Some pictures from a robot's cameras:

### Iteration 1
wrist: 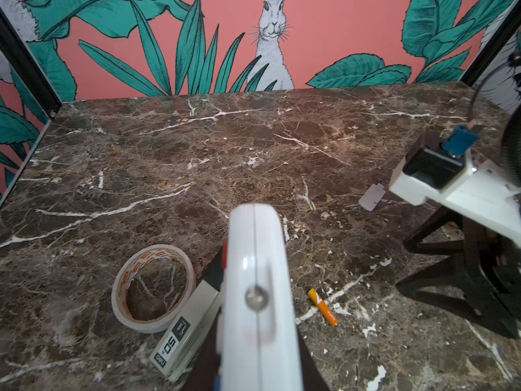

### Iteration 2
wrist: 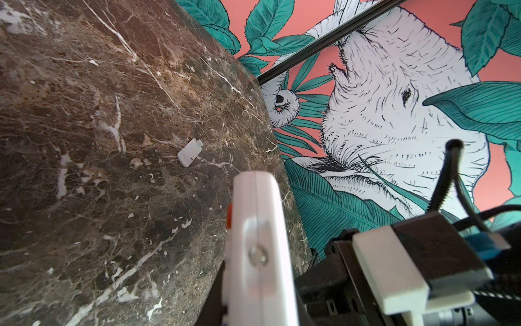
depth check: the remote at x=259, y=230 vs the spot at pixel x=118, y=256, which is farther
The spot at pixel x=118, y=256

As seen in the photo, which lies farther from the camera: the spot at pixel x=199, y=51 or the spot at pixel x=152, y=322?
The spot at pixel x=199, y=51

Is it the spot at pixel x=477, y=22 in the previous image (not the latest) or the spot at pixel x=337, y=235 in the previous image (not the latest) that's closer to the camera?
The spot at pixel x=337, y=235 in the previous image (not the latest)

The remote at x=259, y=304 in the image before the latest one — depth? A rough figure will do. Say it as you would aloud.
Seven centimetres

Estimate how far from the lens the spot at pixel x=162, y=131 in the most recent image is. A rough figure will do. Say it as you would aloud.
Twenty-eight centimetres

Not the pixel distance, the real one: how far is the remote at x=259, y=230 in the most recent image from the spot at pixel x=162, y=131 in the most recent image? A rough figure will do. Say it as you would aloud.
Twenty-seven centimetres

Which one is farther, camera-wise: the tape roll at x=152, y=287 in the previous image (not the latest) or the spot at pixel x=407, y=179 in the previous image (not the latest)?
The tape roll at x=152, y=287 in the previous image (not the latest)

